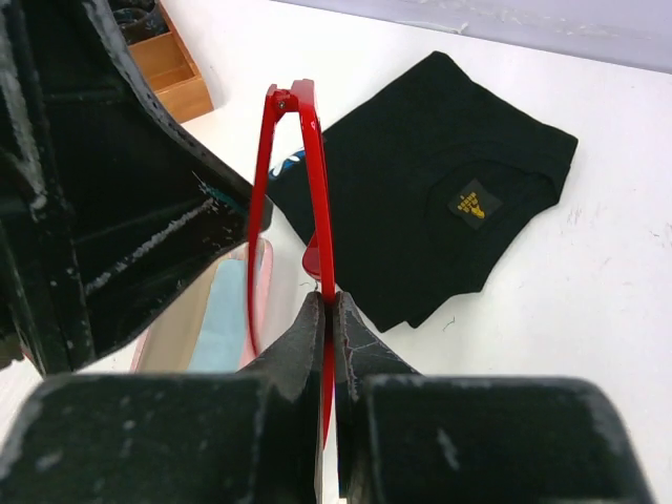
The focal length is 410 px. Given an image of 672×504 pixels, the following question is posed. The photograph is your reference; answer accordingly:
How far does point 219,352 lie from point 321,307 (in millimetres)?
245

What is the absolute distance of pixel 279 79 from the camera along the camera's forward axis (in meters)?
0.500

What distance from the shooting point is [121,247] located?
10.2 cm

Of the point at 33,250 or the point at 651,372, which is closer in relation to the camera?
the point at 33,250

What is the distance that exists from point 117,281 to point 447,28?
575mm

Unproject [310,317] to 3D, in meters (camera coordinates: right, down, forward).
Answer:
(-0.007, 0.018, 0.115)

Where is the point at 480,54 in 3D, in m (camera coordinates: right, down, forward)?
(0.183, -0.253, 0.516)

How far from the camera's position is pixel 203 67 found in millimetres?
510

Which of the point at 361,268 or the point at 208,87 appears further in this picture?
the point at 208,87

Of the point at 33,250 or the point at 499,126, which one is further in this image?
the point at 499,126

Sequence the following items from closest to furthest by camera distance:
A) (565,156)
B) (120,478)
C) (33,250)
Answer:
(120,478) < (33,250) < (565,156)

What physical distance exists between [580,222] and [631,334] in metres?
0.115

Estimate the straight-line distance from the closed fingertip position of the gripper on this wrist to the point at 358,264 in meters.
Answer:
0.223

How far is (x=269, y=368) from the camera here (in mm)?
80

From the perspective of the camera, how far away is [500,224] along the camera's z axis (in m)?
0.390

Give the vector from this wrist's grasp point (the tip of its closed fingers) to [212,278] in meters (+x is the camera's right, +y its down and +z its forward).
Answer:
(-0.113, 0.007, 0.231)

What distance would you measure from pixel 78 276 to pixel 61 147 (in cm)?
2.6

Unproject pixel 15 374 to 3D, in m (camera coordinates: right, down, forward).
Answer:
(-0.274, 0.103, 0.346)

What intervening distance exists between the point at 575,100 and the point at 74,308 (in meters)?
0.554

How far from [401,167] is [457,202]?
0.065 meters

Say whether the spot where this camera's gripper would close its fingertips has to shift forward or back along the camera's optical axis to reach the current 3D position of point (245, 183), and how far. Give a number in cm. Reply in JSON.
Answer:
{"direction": "back", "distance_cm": 1.8}

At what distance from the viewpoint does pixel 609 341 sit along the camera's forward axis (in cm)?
35.4

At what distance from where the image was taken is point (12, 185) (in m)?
0.068

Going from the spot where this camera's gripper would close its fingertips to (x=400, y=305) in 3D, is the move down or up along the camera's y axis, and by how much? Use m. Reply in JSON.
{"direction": "down", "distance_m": 0.027}

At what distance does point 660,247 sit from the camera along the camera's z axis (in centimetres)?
39.4

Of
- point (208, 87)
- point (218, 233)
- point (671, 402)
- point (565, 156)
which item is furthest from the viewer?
point (208, 87)

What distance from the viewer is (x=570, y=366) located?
34.5 centimetres
